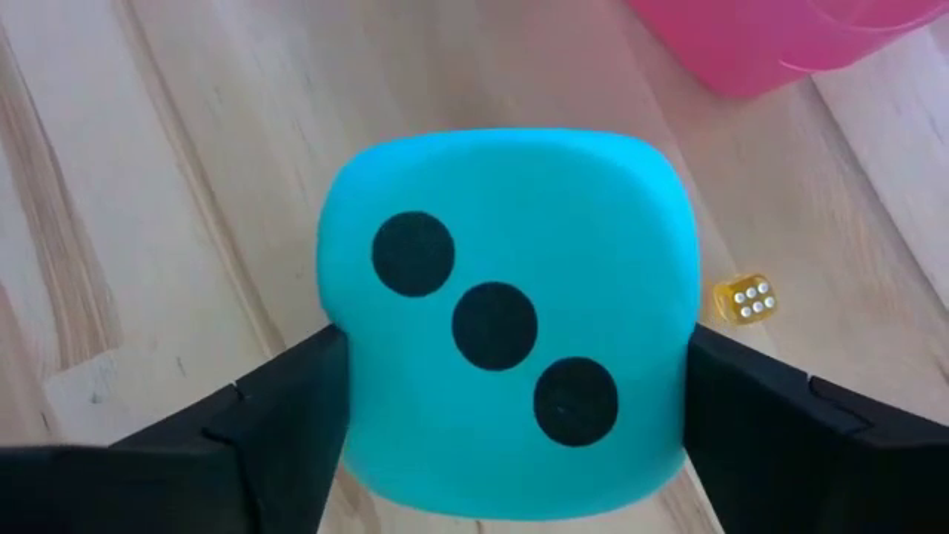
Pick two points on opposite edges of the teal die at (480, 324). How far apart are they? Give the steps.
Physical size ≈ 7.0 cm
Edges: (337, 324), (694, 324)
Size in pixels = 694 − 337 = 357 px
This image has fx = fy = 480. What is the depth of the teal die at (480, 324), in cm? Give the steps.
Depth = focal length × physical size / size in pixels = 480 × 7.0 / 357 = 9.4 cm
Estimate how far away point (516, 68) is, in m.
0.171
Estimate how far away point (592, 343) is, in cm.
9.3
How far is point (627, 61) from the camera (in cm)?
16.7
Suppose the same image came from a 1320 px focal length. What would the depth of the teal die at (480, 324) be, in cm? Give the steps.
Depth = focal length × physical size / size in pixels = 1320 × 7.0 / 357 = 25.9 cm
